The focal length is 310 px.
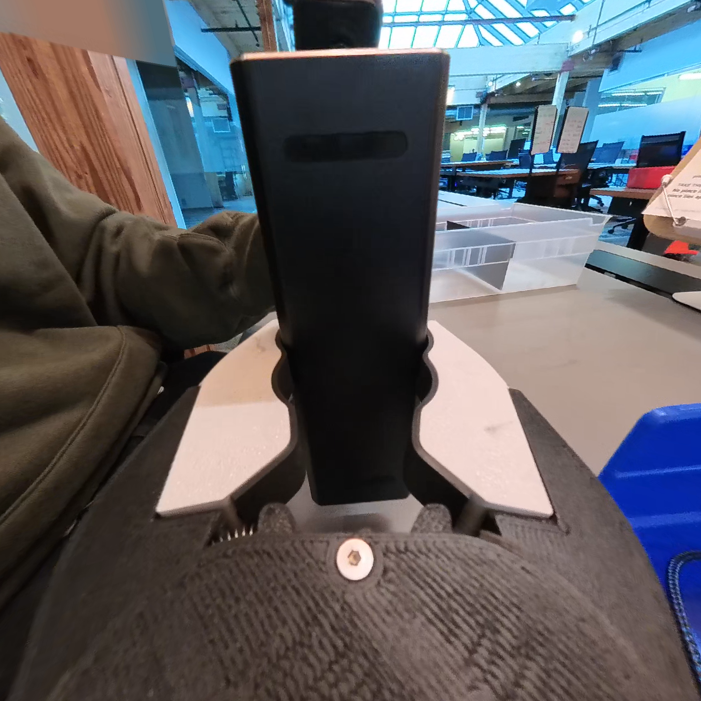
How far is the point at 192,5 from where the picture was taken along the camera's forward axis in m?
4.49

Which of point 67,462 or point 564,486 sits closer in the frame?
point 564,486

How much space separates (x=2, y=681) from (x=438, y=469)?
0.819 feet

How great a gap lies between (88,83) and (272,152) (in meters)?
0.91

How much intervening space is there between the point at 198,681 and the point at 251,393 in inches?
2.26

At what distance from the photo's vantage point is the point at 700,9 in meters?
4.33

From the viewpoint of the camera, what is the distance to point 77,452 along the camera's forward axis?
0.693 feet

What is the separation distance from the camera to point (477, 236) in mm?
400

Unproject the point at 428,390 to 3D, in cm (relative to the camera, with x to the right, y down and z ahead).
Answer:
(2.5, 1.3, 9.9)

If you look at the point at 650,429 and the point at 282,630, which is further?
the point at 650,429

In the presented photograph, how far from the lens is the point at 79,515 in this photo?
8.68 inches

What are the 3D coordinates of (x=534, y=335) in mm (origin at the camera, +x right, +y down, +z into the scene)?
(213, -18, 352)

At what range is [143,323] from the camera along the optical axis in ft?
1.06

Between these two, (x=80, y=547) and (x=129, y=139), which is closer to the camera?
(x=80, y=547)

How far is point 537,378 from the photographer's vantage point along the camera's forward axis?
285 mm

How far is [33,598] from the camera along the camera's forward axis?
0.609 ft

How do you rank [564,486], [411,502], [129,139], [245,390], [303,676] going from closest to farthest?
[303,676] < [564,486] < [245,390] < [411,502] < [129,139]

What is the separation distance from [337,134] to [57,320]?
0.29m

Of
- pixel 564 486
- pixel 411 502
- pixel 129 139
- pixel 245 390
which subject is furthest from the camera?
pixel 129 139

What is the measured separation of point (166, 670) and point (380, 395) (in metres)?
0.09

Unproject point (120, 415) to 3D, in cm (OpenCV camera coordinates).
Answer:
(-18.4, 5.1, 25.4)

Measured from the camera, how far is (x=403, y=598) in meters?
0.05

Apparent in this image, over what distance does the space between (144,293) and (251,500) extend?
297mm
